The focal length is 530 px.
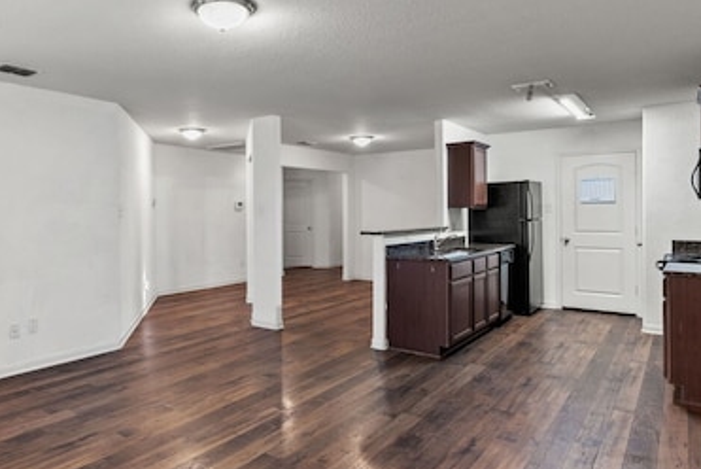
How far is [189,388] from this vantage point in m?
3.90

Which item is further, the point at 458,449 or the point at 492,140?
the point at 492,140

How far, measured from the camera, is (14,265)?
159 inches

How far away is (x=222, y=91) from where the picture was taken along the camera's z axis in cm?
457

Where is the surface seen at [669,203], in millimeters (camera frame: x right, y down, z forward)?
(3158, -327, 5962)

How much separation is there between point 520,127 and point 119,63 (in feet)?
17.3

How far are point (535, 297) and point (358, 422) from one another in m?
4.55

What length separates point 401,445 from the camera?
3132mm

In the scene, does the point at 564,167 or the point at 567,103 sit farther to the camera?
the point at 564,167

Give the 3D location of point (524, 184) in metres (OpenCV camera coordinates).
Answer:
(2.08, -0.63, 6.97)

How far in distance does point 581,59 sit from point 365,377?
2.88 meters

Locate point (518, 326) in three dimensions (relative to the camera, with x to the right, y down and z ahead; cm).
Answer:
(185, 104, 646)

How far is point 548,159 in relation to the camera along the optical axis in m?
7.49

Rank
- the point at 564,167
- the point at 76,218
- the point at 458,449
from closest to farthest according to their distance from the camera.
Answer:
the point at 458,449
the point at 76,218
the point at 564,167

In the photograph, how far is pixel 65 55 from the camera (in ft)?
11.0

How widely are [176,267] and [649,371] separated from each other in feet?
20.6

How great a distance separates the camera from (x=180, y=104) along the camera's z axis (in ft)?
16.6

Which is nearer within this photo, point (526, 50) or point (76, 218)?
point (526, 50)

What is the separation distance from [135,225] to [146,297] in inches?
56.3

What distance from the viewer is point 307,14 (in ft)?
9.51

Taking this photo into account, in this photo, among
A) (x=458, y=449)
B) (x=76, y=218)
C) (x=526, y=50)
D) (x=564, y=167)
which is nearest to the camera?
(x=458, y=449)

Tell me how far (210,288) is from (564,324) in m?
5.27

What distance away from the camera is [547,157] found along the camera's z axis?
7.50 meters
